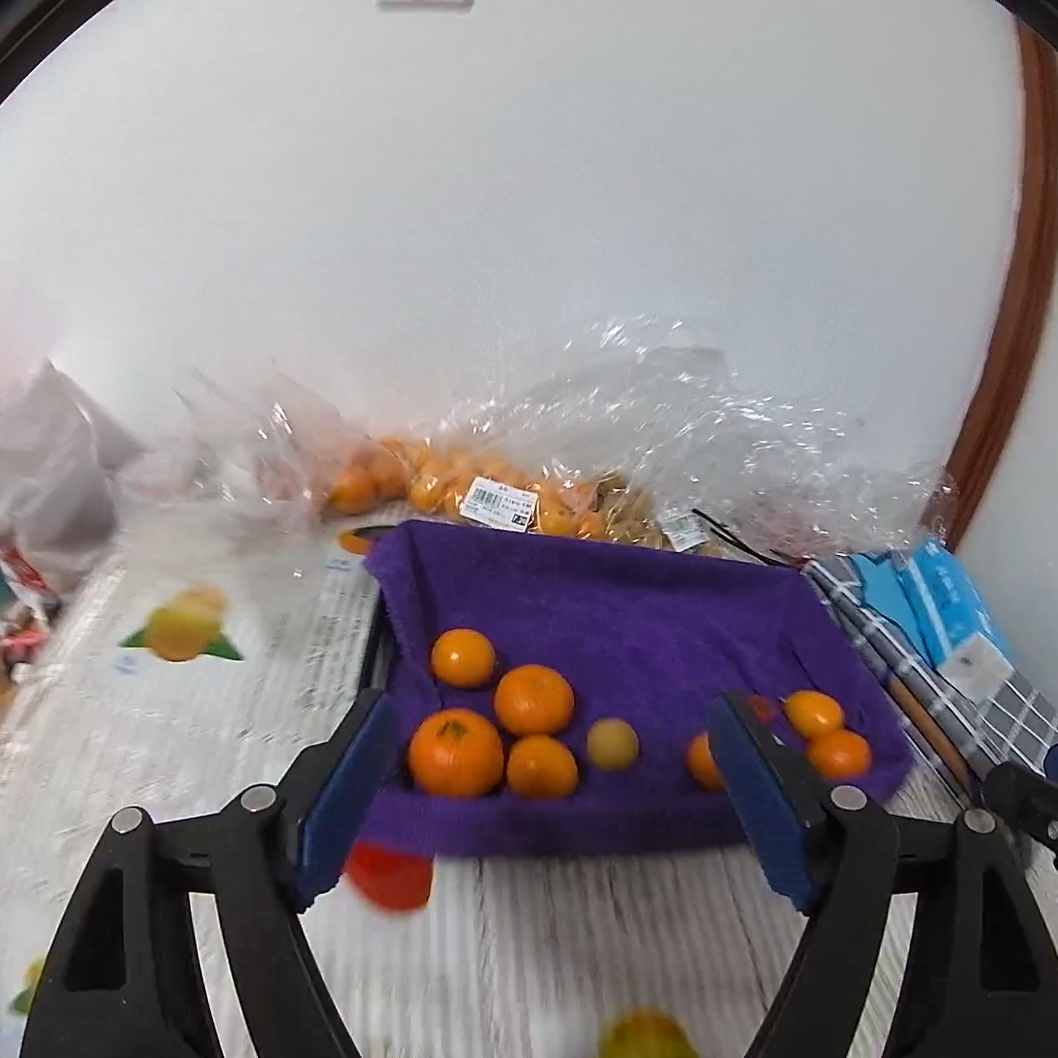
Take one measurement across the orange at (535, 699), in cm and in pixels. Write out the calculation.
Real span ≈ 4.1 cm
Edges: (493, 702), (573, 697)
Span in pixels = √((573 - 493)² + (702 - 697)²) = 80 px
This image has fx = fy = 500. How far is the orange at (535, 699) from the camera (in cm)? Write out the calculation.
Depth = focal length × real span / span in pixels = 500 × 4.1 / 80 = 25.6 cm
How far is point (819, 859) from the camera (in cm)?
6.0
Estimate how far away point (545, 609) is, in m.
0.340
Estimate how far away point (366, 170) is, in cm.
31.3
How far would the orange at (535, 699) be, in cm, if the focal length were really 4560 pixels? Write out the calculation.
Depth = focal length × real span / span in pixels = 4560 × 4.1 / 80 = 233.7 cm
